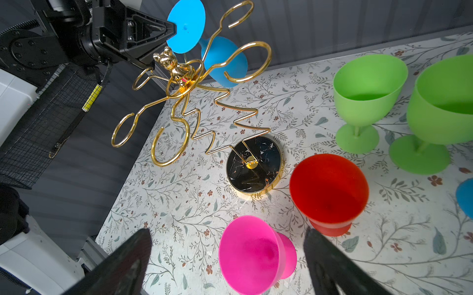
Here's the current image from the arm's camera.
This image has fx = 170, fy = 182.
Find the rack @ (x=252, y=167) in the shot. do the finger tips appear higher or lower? lower
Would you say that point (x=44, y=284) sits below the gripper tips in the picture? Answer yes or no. yes
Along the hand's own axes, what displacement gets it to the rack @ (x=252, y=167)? 0.056 m right / 0.152 m down / 0.297 m forward
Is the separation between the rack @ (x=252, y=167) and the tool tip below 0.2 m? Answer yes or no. no
